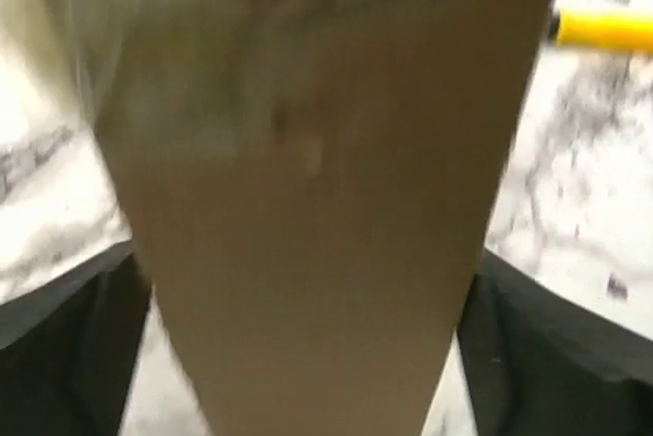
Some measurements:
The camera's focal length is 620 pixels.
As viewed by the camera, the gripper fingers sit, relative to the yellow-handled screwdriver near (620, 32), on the left.
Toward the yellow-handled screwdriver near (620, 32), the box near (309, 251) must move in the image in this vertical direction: up.
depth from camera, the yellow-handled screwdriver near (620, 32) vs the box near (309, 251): farther
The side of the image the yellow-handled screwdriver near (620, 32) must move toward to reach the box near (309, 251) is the left.
